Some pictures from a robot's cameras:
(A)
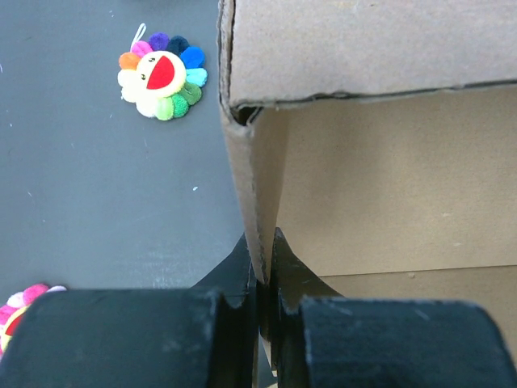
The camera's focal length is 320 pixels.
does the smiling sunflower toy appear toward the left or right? left
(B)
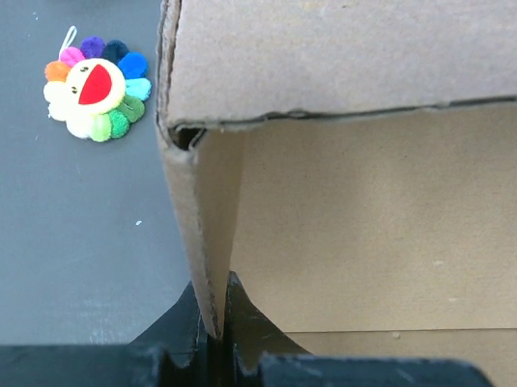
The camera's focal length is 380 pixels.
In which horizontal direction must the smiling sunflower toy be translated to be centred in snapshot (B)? right
